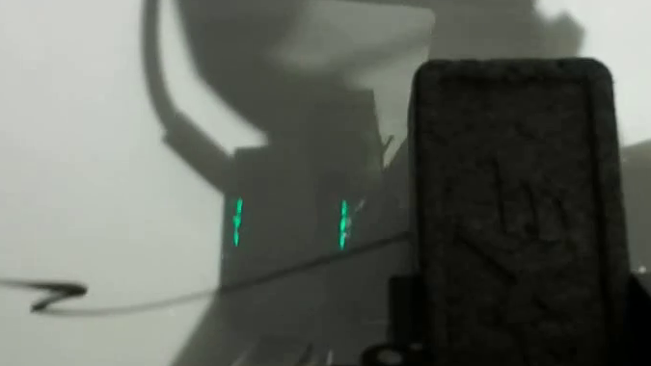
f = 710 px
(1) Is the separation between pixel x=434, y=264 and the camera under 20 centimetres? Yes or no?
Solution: Yes
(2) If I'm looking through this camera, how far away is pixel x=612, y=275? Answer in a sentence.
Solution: The camera's distance to pixel x=612, y=275 comes out to 14.5 centimetres.
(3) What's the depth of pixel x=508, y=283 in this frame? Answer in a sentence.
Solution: Pixel x=508, y=283 appears at a camera distance of 14.7 centimetres.
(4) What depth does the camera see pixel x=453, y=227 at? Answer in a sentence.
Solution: From the viewpoint of this photo, pixel x=453, y=227 is 15.2 centimetres away.
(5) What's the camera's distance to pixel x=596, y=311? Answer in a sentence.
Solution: The camera is separated from pixel x=596, y=311 by 14.4 centimetres.
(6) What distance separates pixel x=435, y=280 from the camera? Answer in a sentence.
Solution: The distance between the lens and pixel x=435, y=280 is 15.0 centimetres.
